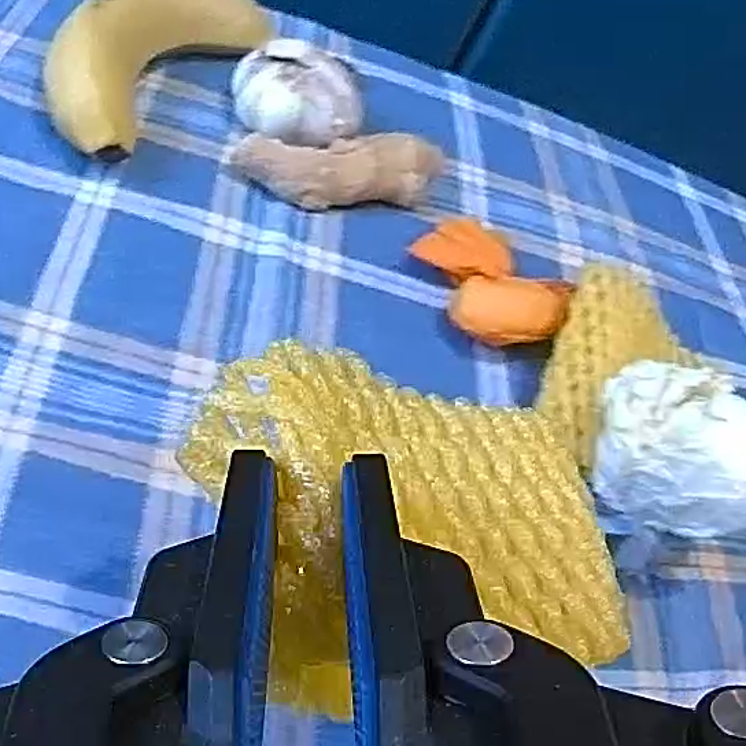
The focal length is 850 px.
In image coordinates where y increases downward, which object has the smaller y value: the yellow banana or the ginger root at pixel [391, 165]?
The yellow banana.
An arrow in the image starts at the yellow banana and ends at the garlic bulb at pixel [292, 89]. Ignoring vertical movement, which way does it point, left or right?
Right.
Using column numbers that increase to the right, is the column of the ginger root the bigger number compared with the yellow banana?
Yes.
